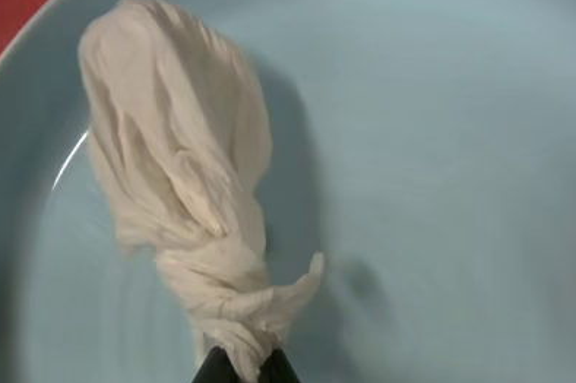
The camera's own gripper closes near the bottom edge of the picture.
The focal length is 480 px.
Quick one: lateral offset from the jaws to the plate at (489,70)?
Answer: right 4.9 centimetres
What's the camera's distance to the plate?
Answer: 9.5 centimetres
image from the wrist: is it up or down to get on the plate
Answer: up
